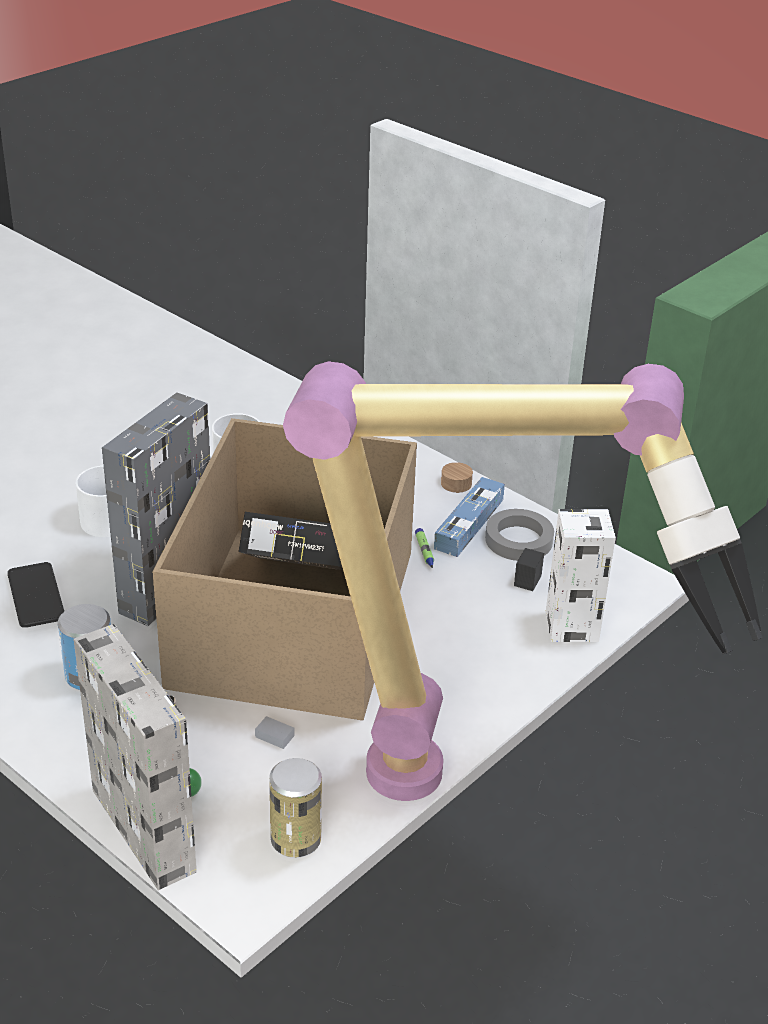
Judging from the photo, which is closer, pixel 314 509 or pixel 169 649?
pixel 169 649

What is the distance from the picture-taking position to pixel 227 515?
2319 millimetres

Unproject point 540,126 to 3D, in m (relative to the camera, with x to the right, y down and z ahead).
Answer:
(0.691, -1.703, 6.355)

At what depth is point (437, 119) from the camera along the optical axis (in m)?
6.38

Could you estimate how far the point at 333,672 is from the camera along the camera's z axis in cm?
201.8

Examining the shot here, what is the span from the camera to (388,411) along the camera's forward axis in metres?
1.65

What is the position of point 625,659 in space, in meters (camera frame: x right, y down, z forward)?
(0.594, 0.363, 3.539)

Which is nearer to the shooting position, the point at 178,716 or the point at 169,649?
the point at 178,716

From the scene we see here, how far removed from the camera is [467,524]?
2390 mm

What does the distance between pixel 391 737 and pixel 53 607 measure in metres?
0.64

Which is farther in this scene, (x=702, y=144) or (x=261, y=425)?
(x=702, y=144)

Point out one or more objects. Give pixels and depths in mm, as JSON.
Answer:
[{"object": "box", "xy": [469, 517], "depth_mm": 2406}]

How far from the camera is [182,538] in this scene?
2.07 meters

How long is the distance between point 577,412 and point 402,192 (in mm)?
2040

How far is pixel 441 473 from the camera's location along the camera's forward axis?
8.314 feet

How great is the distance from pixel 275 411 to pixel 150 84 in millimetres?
4374

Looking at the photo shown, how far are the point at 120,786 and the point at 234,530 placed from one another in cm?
66.1

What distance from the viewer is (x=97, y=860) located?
9.793 feet
